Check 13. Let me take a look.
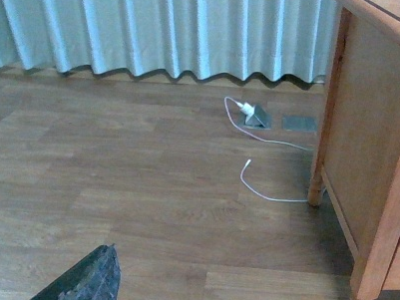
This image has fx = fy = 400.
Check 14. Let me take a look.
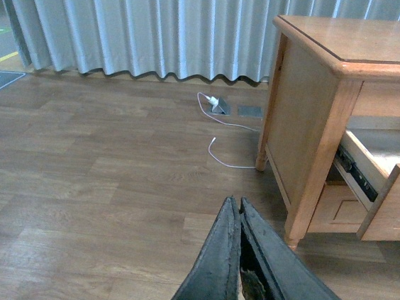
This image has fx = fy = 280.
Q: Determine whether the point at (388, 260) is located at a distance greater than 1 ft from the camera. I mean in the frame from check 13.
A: yes
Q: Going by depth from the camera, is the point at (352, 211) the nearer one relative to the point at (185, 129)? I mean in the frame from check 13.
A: yes
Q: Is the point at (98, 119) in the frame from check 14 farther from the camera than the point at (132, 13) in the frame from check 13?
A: no
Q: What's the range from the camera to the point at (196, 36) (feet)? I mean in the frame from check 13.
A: 5.4
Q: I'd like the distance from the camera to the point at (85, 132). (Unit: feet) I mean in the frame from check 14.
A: 4.0
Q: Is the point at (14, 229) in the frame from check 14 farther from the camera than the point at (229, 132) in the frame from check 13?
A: no
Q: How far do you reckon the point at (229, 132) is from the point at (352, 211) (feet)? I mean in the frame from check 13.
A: 2.3
